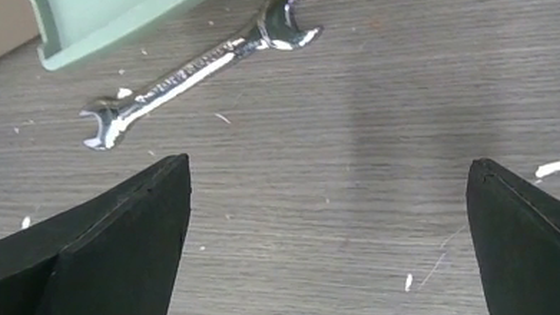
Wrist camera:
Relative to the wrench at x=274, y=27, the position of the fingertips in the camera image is lower.
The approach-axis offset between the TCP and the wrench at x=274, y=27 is 5.1 inches.
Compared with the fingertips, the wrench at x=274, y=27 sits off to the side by 1.1 inches left.
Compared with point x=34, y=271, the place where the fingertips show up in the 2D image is higher.
